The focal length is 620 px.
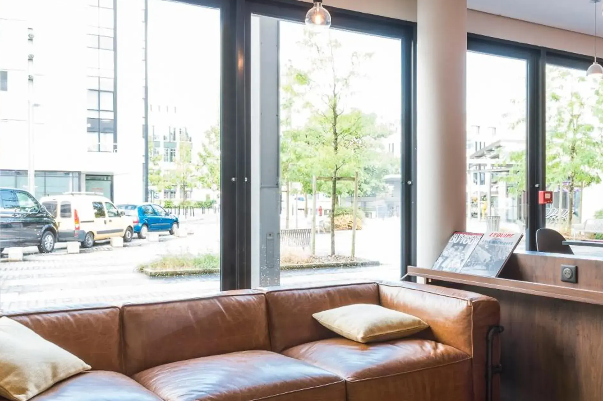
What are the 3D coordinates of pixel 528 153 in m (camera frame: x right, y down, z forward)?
(2.31, -0.47, 6.12)

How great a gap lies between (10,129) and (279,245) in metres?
2.05

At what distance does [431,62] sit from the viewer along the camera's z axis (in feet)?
16.4

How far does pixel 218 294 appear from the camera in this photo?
11.8 feet

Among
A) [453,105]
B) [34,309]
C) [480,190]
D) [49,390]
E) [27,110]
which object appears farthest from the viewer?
[480,190]

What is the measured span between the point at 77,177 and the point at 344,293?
6.37 ft

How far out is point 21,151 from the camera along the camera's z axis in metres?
3.99

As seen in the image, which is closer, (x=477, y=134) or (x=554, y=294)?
(x=554, y=294)

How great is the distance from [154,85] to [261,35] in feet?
3.08

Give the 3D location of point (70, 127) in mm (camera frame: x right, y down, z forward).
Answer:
(-1532, -484, 4201)

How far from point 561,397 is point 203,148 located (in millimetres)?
2909

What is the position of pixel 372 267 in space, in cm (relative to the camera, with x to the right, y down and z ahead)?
(62, 59, 537)

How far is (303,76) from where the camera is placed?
5030mm

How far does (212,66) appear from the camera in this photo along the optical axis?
15.2ft

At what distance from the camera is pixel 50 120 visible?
412 centimetres

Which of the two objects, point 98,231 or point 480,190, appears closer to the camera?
point 98,231

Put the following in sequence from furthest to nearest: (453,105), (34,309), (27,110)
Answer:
(453,105) → (27,110) → (34,309)

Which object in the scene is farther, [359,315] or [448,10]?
[448,10]

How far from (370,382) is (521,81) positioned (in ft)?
14.0

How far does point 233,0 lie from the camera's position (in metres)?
4.65

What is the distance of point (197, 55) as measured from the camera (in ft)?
15.1

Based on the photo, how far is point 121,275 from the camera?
4.37m

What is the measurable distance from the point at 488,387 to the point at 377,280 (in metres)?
1.11
